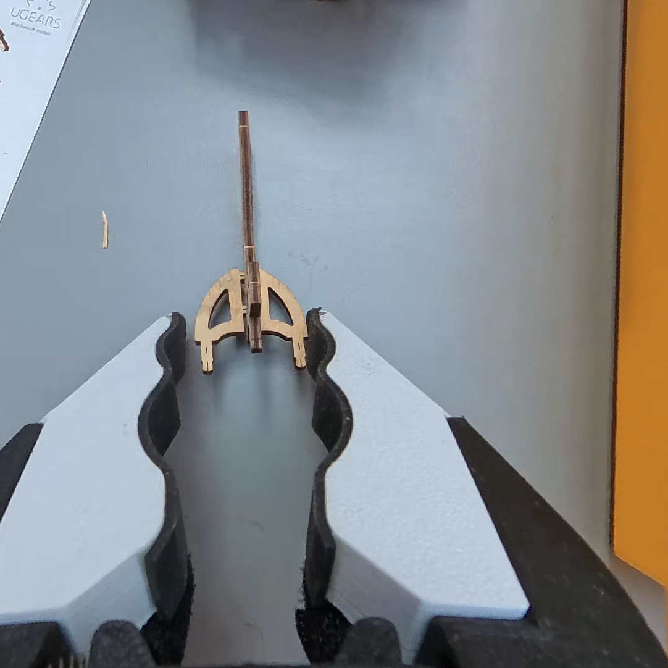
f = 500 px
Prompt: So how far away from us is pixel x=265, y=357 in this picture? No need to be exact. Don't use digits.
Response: Six inches

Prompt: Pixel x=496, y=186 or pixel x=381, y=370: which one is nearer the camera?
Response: Pixel x=381, y=370

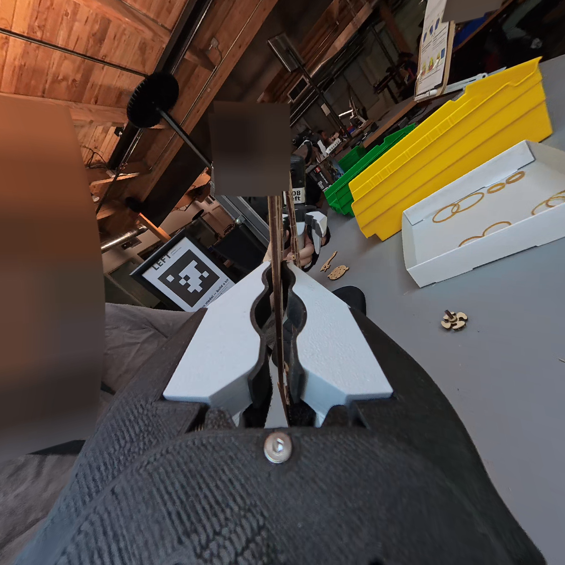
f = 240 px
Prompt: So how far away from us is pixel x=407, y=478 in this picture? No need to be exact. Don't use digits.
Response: Two inches

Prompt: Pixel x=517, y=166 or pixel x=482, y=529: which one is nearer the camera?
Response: Pixel x=482, y=529

